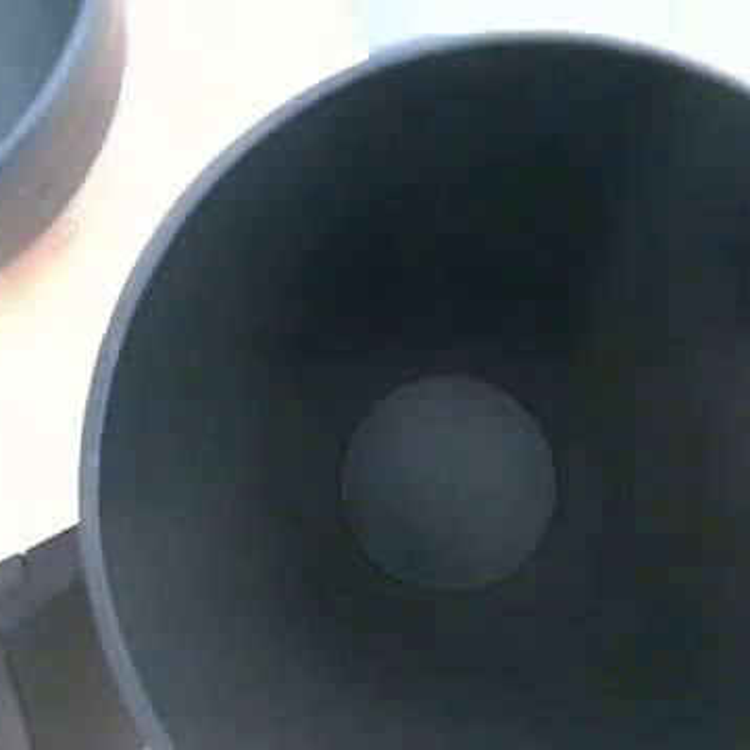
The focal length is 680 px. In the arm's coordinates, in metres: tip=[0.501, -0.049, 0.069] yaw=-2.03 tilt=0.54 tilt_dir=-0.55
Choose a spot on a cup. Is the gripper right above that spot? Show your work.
Cup: pixel (548, 419)
Where the gripper would land: (428, 496)
Gap right in the picture ≈ 0.026 m
Gap up in the picture ≈ 0.016 m
Picture right, in the arm's axes = (cos(yaw), sin(yaw)) = (cos(-2.03), sin(-2.03)) = (-0.443, -0.896)
Picture up, in the arm's axes = (-sin(yaw), cos(yaw)) = (0.896, -0.443)
Move = gap right × picture right + gap up × picture up = 0.026 × (-0.443, -0.896) + 0.016 × (0.896, -0.443) = (0.003, -0.030) m
Goal = tip + move = (0.501, -0.049) + (0.003, -0.030) = (0.504, -0.079) m
Length of the move = √(0.003² + (-0.030)²) = 0.030 m
Lined up (within 0.02 m)? 0.030 ≥ 0.02, so no
